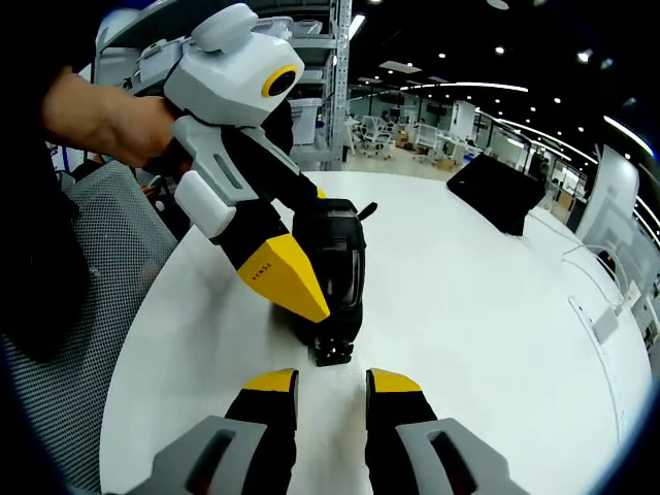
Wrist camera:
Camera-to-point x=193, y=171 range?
76 mm
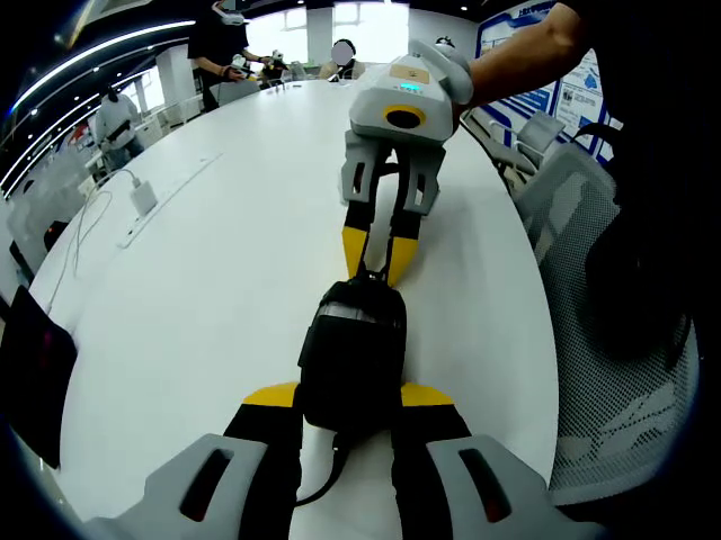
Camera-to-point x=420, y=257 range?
244 mm
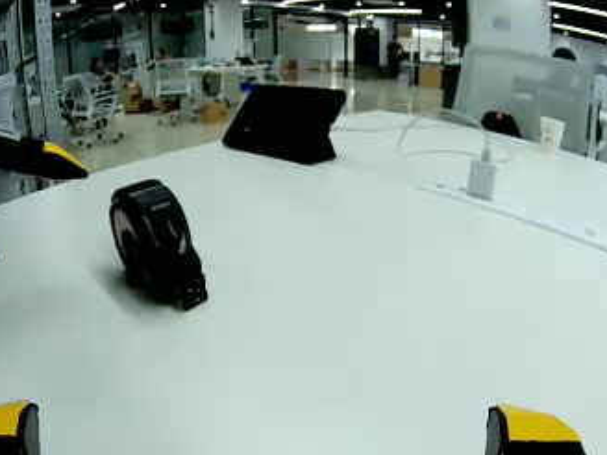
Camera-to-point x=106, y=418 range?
188 mm
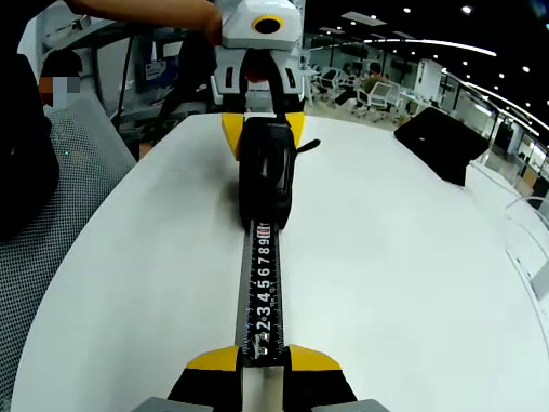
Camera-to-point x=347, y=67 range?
4312 mm
